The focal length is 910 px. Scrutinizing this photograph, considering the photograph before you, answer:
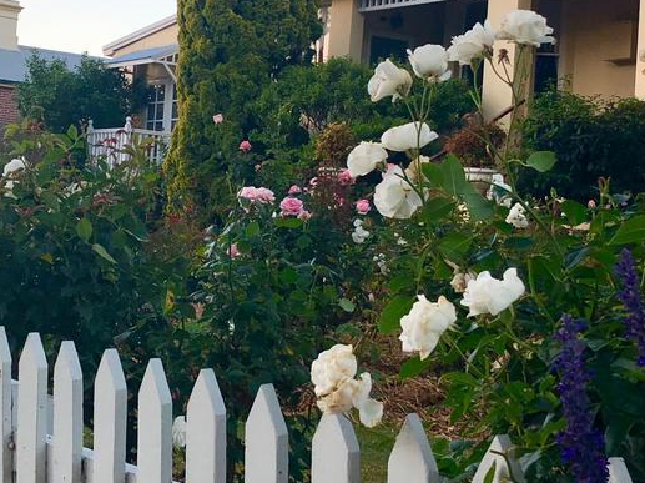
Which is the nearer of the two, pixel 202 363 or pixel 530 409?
pixel 530 409

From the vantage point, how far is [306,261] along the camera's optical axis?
4424 millimetres

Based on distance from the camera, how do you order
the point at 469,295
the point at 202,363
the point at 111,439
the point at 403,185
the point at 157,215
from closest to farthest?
the point at 469,295 → the point at 403,185 → the point at 111,439 → the point at 202,363 → the point at 157,215

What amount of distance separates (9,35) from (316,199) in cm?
2823

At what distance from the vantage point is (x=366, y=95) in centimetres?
1281

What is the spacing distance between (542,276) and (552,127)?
8949 mm

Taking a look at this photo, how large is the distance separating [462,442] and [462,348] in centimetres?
18

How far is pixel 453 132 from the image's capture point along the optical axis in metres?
11.6

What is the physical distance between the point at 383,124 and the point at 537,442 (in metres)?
10.1

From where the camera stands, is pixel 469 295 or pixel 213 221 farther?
pixel 213 221

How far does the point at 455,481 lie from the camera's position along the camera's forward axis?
146 centimetres

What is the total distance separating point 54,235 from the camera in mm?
3240

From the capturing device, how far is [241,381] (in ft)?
10.1

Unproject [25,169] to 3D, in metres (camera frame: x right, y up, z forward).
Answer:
(-1.16, 0.28, 3.44)

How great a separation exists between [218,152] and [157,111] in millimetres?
8137

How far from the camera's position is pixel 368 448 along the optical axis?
423cm

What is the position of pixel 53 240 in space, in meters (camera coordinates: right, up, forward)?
(-0.98, 0.00, 3.23)

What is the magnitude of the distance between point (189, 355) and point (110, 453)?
1101mm

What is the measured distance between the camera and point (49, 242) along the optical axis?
3.23 metres

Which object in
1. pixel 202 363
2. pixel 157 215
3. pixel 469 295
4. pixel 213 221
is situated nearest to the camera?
pixel 469 295

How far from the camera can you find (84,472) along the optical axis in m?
2.23

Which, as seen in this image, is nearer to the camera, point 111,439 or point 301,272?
point 111,439

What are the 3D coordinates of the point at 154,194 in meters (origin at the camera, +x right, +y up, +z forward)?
(-0.70, 0.20, 3.74)
